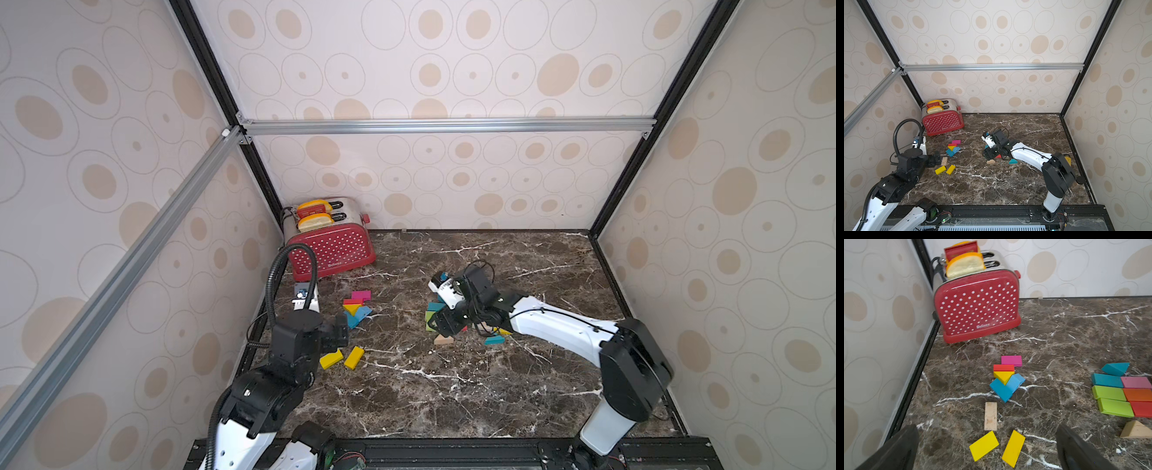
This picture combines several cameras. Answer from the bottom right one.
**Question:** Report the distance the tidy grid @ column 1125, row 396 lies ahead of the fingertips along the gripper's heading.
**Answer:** 190 mm

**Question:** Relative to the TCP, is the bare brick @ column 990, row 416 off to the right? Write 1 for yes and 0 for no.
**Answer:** 1

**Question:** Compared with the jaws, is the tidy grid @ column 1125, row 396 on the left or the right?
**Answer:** Right

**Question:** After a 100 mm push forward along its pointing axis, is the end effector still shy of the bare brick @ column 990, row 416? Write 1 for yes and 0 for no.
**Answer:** 1

